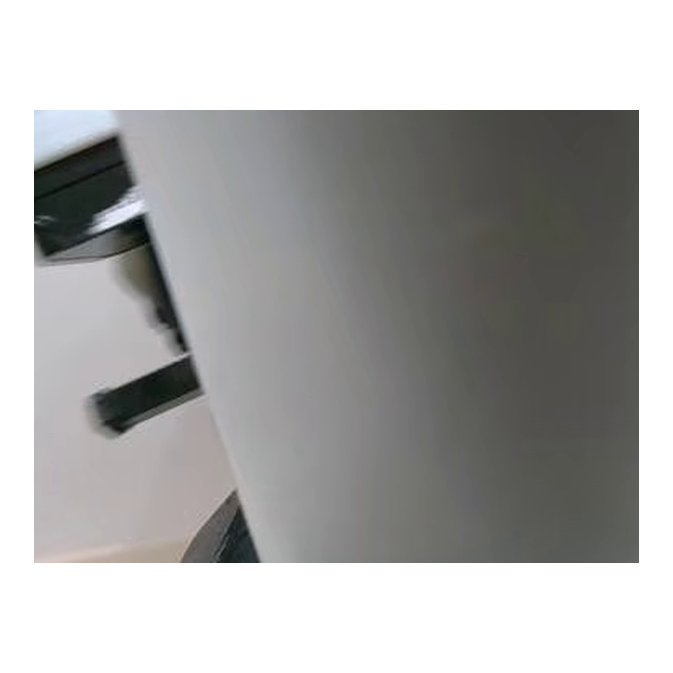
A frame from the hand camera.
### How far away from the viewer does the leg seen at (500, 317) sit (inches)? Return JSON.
{"value_in": 1.9}

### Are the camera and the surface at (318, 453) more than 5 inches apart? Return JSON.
{"value": false}

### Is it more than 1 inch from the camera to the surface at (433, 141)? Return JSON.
{"value": true}

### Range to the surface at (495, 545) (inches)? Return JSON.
{"value_in": 2.3}

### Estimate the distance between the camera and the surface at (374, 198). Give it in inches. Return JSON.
{"value_in": 1.8}

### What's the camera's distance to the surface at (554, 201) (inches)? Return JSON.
{"value_in": 1.7}

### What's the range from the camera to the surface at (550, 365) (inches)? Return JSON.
{"value_in": 1.9}

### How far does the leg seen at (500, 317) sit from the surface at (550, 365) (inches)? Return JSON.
{"value_in": 0.2}

